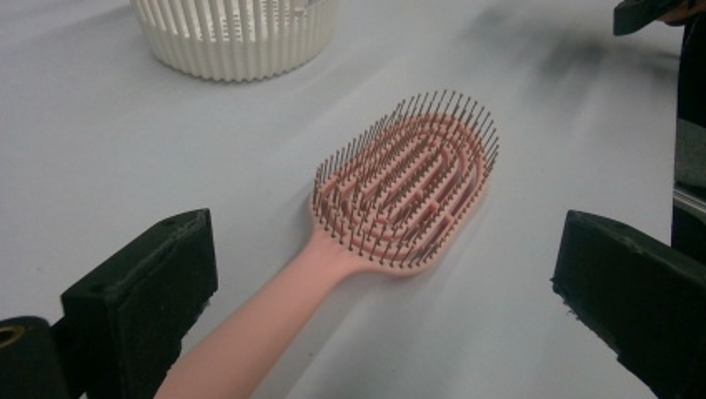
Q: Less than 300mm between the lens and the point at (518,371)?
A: Yes
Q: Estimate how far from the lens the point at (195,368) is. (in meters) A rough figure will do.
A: Roughly 0.12m
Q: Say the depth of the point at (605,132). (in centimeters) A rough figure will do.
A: Roughly 27cm
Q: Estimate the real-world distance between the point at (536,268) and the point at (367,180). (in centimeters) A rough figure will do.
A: Roughly 10cm
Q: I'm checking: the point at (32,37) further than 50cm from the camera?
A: No
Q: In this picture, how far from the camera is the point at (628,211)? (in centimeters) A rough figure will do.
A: Roughly 23cm
